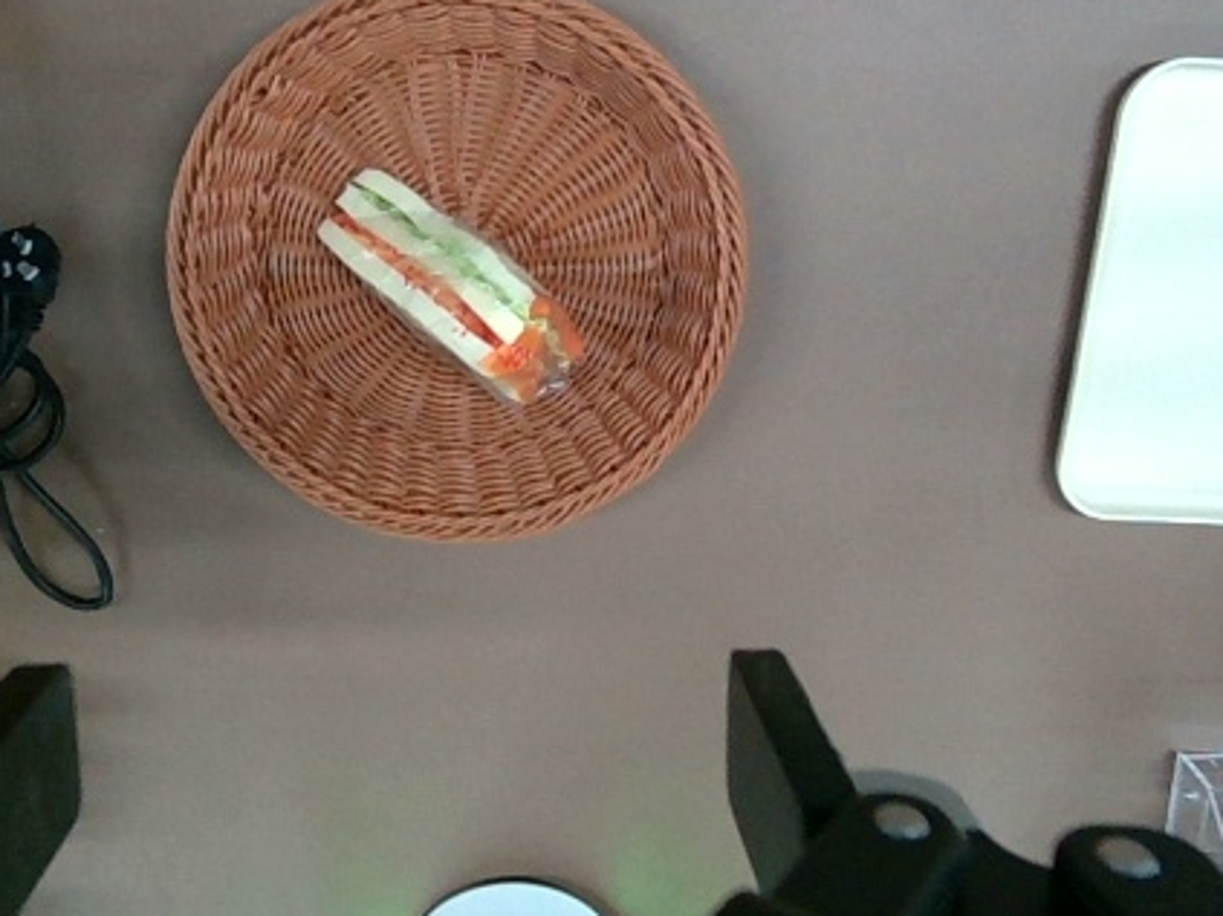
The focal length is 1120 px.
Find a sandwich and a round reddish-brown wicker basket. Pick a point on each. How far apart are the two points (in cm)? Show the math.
Sandwich: pixel (455, 287), depth ≈ 52.4 cm
Round reddish-brown wicker basket: pixel (310, 429), depth ≈ 60.9 cm
Offset in the image plane ≈ 11.4 cm
Depth offset = 60.9 − 52.4 = 8.5 cm
Distance = √(offset in the image plane² + depth offset²) = √(11.4² + 8.5²) = 14.2 cm
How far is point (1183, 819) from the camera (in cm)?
70.8
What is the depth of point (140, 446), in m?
0.647
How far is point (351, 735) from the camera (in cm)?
69.3
